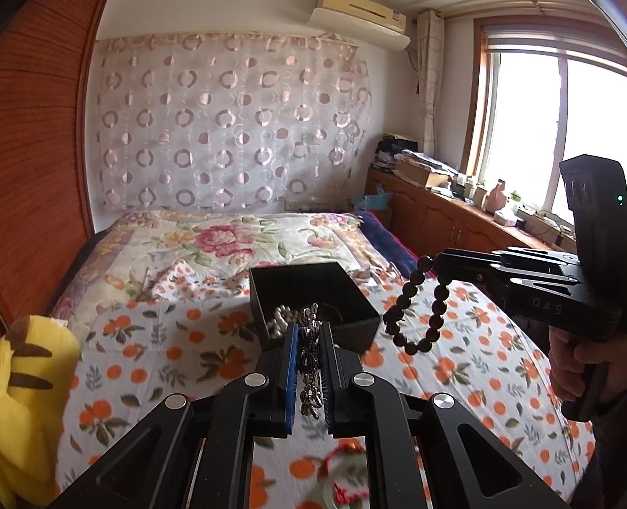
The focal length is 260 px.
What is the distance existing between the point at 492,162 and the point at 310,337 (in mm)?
2179

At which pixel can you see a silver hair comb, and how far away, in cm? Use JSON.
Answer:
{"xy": [311, 358], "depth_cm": 11.7}

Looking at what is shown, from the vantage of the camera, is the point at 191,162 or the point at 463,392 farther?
the point at 191,162

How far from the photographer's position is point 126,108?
1.332m

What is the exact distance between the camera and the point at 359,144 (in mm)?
2121

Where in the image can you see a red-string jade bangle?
[343, 492]

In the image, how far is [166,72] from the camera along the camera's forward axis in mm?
1330

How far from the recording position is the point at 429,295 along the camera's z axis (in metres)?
0.422

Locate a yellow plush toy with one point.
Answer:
(19, 400)

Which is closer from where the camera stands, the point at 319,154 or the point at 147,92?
the point at 147,92

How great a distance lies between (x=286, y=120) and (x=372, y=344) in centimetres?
195.6

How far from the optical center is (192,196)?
1.874 metres

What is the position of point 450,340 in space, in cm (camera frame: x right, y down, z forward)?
(20.1, 12.3, 32.4)

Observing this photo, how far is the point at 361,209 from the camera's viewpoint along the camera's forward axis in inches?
77.16

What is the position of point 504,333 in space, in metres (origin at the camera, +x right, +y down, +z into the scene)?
(0.330, 0.132, 0.340)

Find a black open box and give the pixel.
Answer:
(309, 299)

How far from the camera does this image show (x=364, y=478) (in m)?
0.156

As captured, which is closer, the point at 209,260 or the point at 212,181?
the point at 209,260

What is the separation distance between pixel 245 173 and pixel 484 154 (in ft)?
6.393

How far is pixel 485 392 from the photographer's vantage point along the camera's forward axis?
239 millimetres

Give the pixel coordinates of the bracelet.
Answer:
(419, 312)

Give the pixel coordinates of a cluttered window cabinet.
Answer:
[456,215]

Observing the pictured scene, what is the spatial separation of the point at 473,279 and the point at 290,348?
5.31 inches
